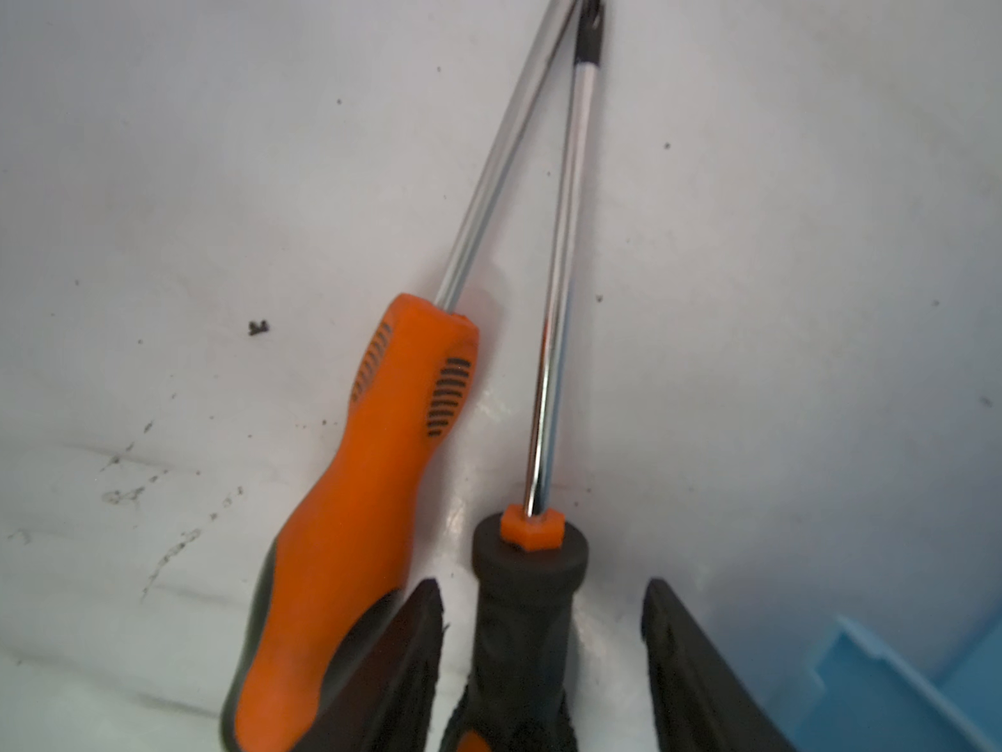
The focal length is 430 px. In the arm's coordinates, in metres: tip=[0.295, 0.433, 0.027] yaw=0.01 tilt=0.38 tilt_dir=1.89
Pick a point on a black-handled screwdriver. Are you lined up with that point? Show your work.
Black-handled screwdriver: at (525, 618)
Going straight down, the gripper lands at: (533, 609)
Offset right in the image: about 0.000 m
Offset up in the image: about 0.004 m
Image right, in the arm's axes = (cos(yaw), sin(yaw)) = (cos(0.01), sin(0.01)) = (1.000, 0.010)
Image up, in the arm's axes = (-sin(yaw), cos(yaw)) = (-0.010, 1.000)
Move = offset right * image right + offset up * image up = 0.000 * (1.000, 0.010) + 0.004 * (-0.010, 1.000) = (0.000, 0.004) m
New position = tip + move = (0.295, 0.433) + (0.000, 0.004) = (0.295, 0.437) m
Distance to move = sqrt(0.000^2 + 0.004^2) = 0.004 m
Lined up (within 0.02 m)? 0.004 < 0.02, so yes
